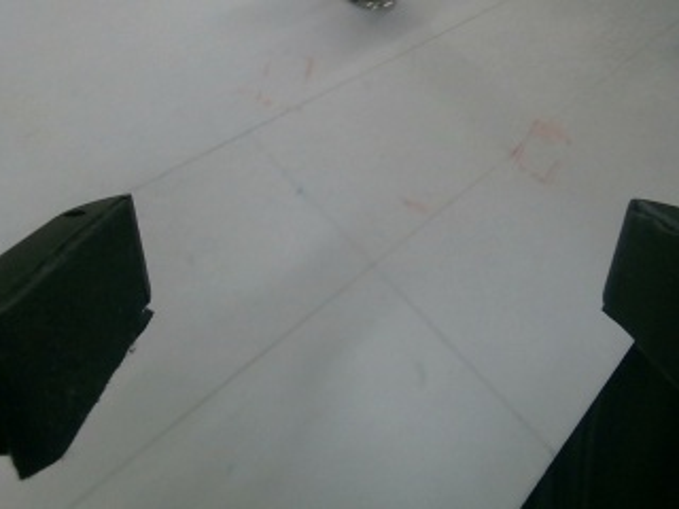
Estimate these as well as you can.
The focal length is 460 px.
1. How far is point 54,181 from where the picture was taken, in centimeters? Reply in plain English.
Point 54,181 sits 19.6 cm from the camera.
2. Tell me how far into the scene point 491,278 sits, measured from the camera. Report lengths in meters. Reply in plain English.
Looking through the camera, point 491,278 is about 0.216 m away.
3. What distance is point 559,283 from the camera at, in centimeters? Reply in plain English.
Point 559,283 is at a depth of 22.3 cm.
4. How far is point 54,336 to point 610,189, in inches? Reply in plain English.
The direct distance between point 54,336 and point 610,189 works out to 11.1 in.
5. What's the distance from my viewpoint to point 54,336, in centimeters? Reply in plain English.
From where the picture was taken, point 54,336 is about 6.4 cm away.
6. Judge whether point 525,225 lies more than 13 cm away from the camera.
Yes.
